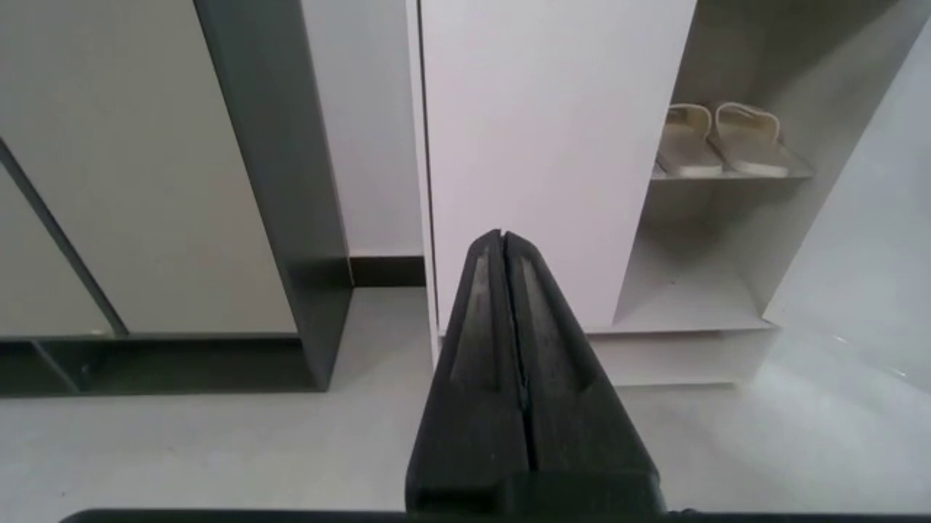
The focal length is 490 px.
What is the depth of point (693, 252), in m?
0.781
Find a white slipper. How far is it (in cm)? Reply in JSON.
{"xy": [745, 132], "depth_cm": 63.0}
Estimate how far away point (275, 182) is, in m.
0.559
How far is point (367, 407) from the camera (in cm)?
74.5
